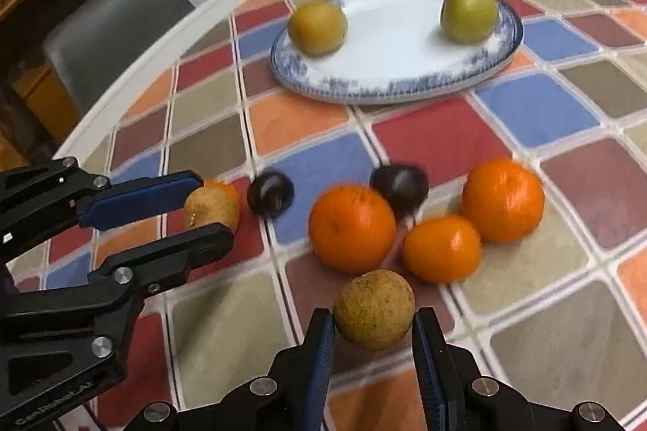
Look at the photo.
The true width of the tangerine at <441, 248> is 1.4 inches.
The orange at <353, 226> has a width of 1.6 inches.
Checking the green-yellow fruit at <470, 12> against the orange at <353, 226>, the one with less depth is the orange.
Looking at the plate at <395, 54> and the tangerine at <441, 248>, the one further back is the plate.
